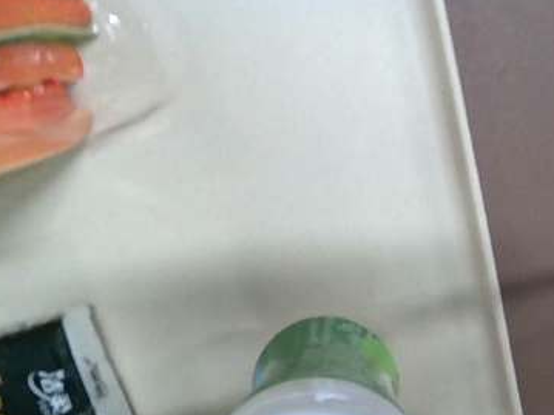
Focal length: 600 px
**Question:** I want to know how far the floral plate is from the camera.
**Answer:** The camera can't see the floral plate from here.

**Question:** How far are the spot at pixel (295, 151) and the black packet near (2, 403) from each other?
**Answer:** approximately 13.9 cm

